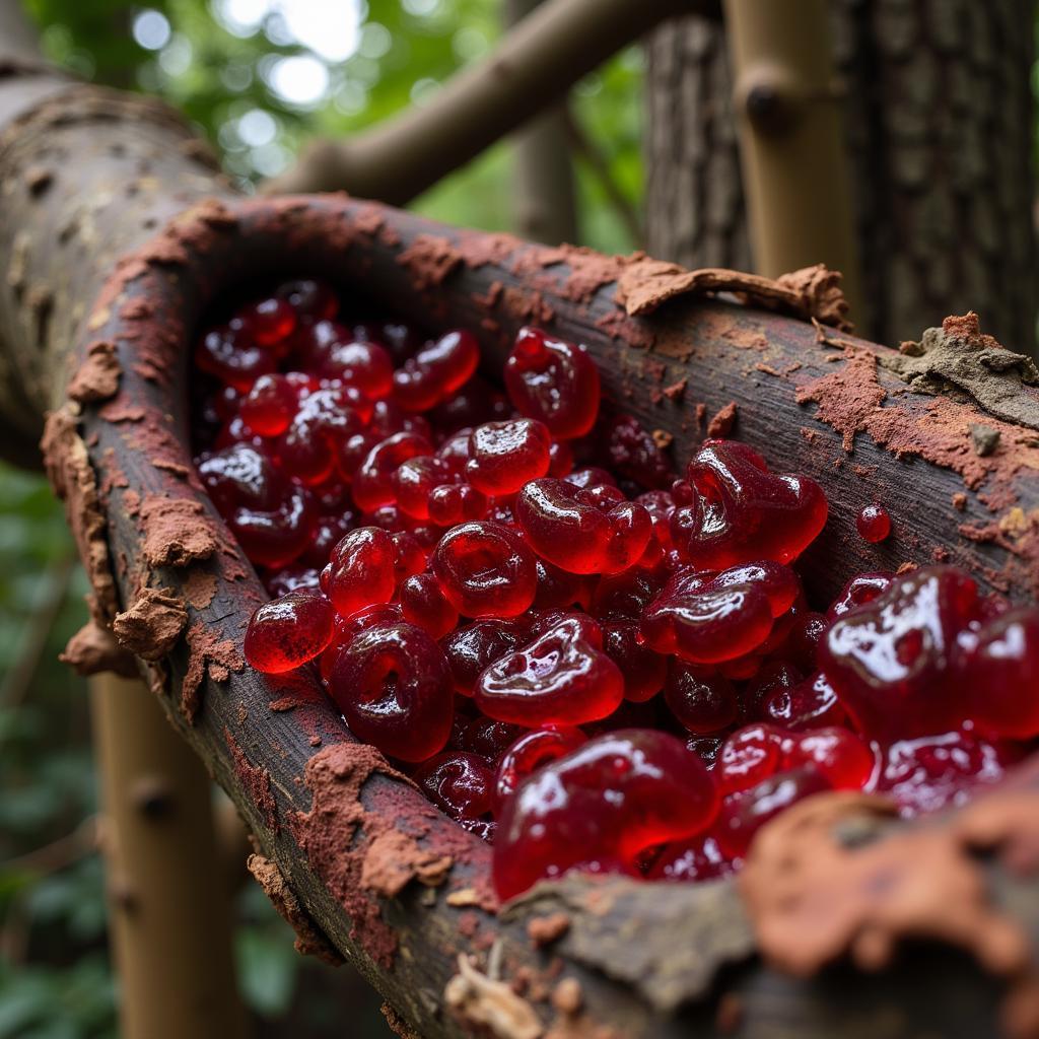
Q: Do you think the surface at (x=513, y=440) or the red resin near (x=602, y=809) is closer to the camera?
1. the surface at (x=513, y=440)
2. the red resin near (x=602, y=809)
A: 2.
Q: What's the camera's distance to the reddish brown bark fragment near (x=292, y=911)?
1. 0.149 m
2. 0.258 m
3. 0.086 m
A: 2.
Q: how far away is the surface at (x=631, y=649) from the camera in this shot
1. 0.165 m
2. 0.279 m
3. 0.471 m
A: 2.
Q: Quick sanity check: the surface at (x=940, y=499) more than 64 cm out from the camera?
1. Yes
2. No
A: 2.
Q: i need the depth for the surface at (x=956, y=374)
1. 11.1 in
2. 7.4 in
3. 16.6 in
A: 1.
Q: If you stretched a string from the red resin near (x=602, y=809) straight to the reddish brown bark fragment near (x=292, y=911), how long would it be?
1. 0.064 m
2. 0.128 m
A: 1.
